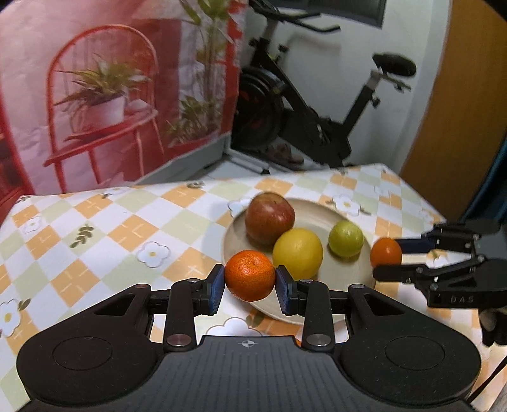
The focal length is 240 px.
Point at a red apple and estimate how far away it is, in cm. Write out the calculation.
Location: (270, 216)
Opposite edges: (248, 234), (286, 200)
Size in the image = √((286 - 248)² + (234 - 200)²) = 51 px
Real size ≈ 6.4 cm
Depth = focal length × real size / size in the image = 240 × 6.4 / 51 = 30.1 cm
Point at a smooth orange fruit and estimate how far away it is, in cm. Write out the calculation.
Location: (249, 273)
Opposite edges: (249, 250), (249, 301)
Size in the image = 301 - 250 = 51 px
Real size ≈ 3.3 cm
Depth = focal length × real size / size in the image = 240 × 3.3 / 51 = 15.5 cm
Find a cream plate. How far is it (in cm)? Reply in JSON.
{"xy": [336, 272], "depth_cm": 28.4}
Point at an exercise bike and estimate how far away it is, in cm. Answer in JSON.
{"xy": [261, 118], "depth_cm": 123.5}
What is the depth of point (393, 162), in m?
1.229
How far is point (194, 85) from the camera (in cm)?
87.6
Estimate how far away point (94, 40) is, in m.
0.420
